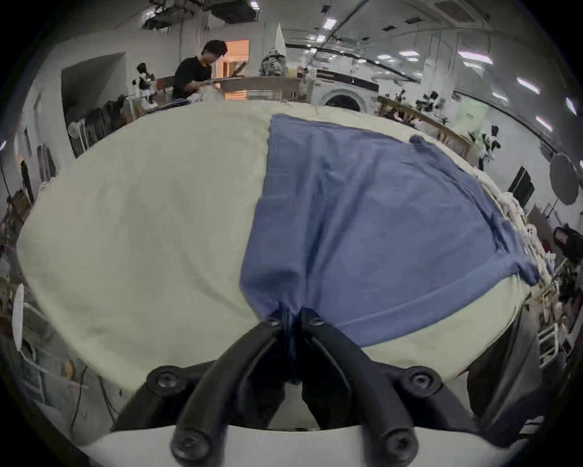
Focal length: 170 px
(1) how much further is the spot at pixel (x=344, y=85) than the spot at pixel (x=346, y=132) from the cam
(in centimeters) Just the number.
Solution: 71.8
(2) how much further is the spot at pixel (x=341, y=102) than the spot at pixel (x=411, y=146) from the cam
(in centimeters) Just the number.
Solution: 82.4
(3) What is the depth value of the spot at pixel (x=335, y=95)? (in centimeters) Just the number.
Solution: 114.5
